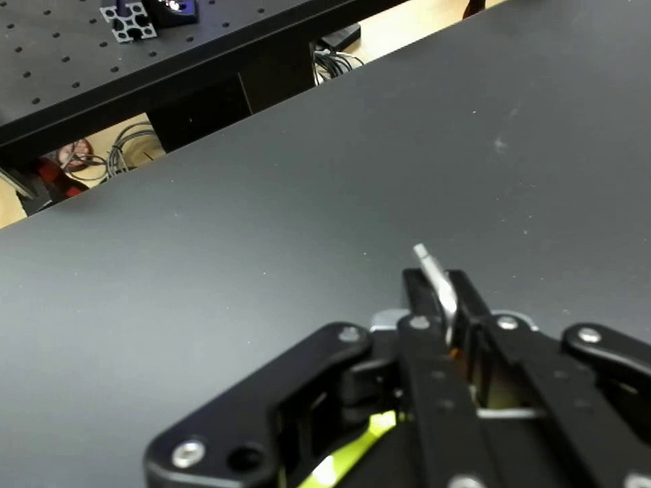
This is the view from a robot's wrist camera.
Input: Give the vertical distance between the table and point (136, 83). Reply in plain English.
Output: It's 0.022 m up.
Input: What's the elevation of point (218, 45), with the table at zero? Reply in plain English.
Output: Its height is 0.021 m.
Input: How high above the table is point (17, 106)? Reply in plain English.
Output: Its height is 0.032 m.
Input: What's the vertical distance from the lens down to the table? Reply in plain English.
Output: It's 0.306 m up.
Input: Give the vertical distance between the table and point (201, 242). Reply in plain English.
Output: It's 0.000 m up.
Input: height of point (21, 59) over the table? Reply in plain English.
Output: Its height is 0.031 m.
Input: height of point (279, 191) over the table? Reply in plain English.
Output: Its height is 0.000 m.
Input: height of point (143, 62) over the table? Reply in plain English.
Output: It's 0.030 m up.
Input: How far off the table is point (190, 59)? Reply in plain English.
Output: It's 0.020 m up.
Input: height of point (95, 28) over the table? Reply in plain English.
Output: It's 0.029 m up.
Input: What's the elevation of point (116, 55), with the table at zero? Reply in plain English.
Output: Its height is 0.030 m.
